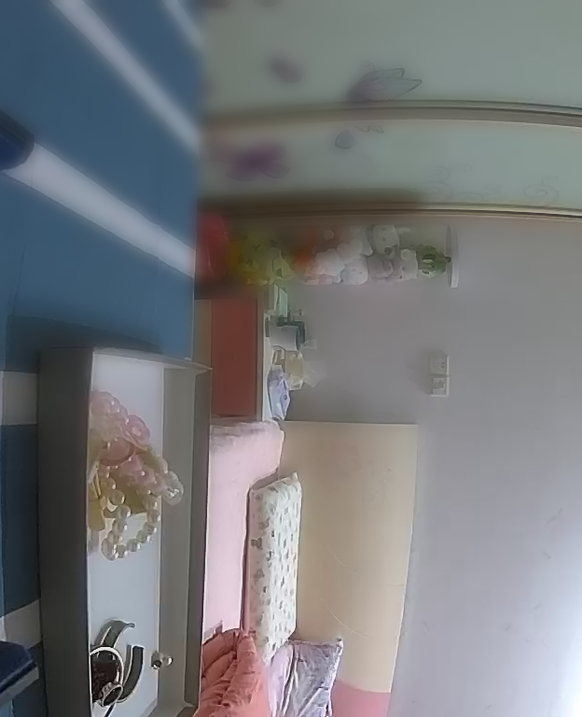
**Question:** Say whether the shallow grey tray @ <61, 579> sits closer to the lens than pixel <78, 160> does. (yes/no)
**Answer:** yes

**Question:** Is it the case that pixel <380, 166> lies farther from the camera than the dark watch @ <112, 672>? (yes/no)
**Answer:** yes

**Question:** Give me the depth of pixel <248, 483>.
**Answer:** about 1.90 meters

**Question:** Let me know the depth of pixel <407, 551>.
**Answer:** about 2.25 meters

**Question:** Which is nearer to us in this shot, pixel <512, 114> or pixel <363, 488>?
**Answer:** pixel <512, 114>

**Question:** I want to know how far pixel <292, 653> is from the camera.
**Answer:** about 2.15 meters

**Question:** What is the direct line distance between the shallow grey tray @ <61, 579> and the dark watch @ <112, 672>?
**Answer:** about 0.11 meters

